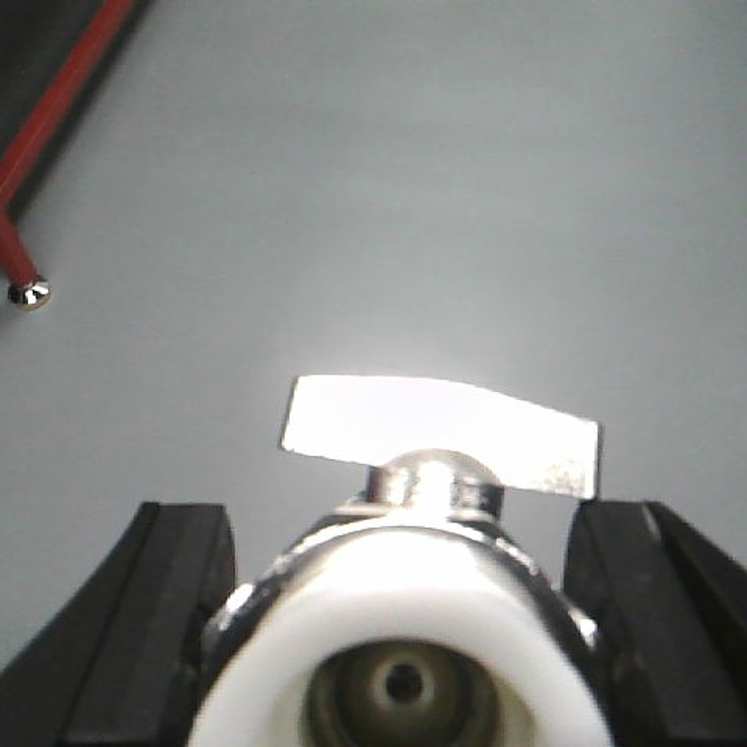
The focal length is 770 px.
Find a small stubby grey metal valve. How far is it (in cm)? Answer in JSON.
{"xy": [442, 444], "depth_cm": 11.6}
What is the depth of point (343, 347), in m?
1.459
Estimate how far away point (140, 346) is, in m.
1.420
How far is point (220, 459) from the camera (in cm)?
132.8
